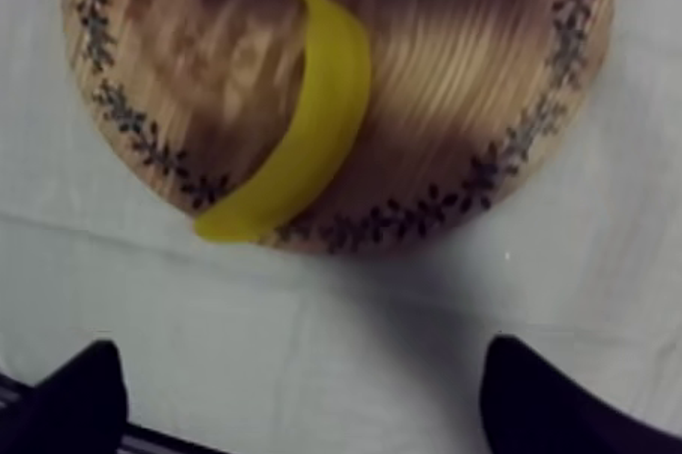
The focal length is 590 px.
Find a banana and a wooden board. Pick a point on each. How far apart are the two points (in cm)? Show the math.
Banana: pixel (301, 167), depth ≈ 27.5 cm
Wooden board: pixel (485, 17), depth ≈ 27.8 cm
Offset across the image ≈ 12.3 cm
Depth offset = 27.8 - 27.5 = 0.3 cm
Distance = √(offset across the image² + depth offset²) = √(12.3² + 0.3²) = 12.3 cm
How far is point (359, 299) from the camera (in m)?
0.334
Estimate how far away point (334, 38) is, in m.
0.266
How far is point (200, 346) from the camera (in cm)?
35.9
